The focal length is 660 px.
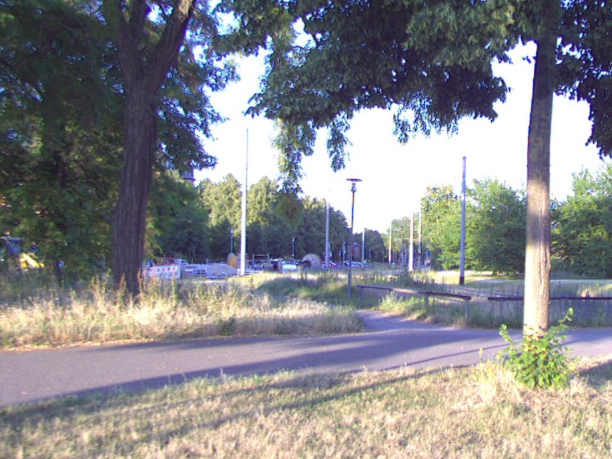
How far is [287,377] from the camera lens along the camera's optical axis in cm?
777

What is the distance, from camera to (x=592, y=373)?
8.07m

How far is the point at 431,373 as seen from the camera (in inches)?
319

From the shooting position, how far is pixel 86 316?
466 inches

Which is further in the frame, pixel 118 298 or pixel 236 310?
pixel 118 298

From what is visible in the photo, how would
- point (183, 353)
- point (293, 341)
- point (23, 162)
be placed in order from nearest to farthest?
point (183, 353), point (293, 341), point (23, 162)

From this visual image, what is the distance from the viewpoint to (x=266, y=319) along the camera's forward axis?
12.6m

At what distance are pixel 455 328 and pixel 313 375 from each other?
23.4 feet

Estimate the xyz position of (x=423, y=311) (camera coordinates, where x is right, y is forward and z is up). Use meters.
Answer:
(2.98, 16.46, -1.99)

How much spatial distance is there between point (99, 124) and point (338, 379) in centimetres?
1382

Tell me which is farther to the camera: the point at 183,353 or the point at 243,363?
the point at 183,353

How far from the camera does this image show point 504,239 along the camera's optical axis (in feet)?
175

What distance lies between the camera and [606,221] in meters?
47.9

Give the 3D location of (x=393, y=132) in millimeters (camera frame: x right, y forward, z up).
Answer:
(1655, 12445, 1748)

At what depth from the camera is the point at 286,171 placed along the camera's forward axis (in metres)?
14.7

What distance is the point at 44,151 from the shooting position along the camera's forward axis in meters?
18.8

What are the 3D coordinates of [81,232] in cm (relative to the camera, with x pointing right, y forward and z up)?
(-744, 2347, -14)

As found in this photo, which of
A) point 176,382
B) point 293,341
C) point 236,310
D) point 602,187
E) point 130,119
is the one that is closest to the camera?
point 176,382

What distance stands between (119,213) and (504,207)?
4246cm

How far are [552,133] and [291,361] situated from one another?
4.50 metres

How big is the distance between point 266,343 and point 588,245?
4514 centimetres

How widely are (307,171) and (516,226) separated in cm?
4305

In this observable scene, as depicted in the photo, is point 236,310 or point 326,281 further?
point 326,281
